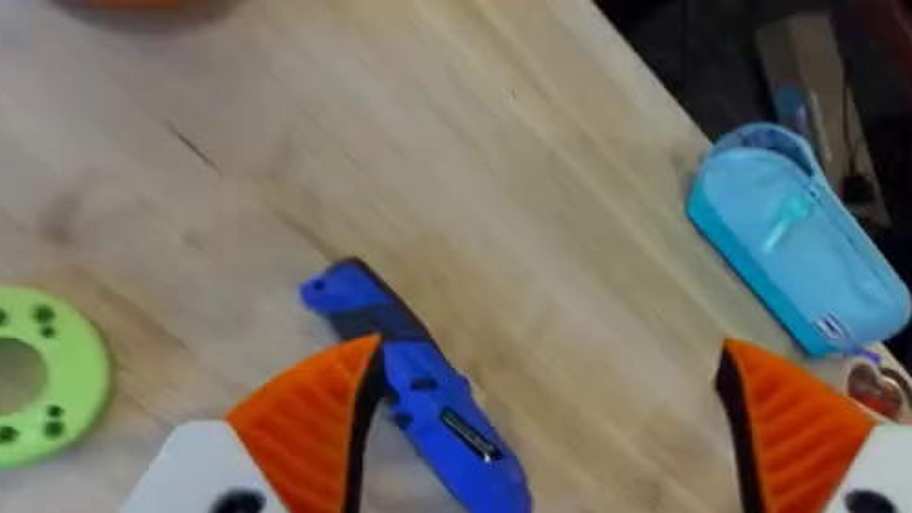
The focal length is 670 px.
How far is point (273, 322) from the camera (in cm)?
41.8
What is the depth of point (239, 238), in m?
0.414
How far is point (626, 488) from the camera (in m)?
0.538
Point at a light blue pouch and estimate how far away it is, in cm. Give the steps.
Location: (798, 241)
Endpoints: (719, 138), (862, 348)
Size in pixels = √((862 - 719)² + (348 - 138)²) = 254 px
Real size ≈ 23.9 cm
Distance from the camera = focal length × real size / size in pixels = 670 × 23.9 / 254 = 63.0 cm
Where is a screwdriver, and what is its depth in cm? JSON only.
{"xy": [425, 414], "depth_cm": 41.8}
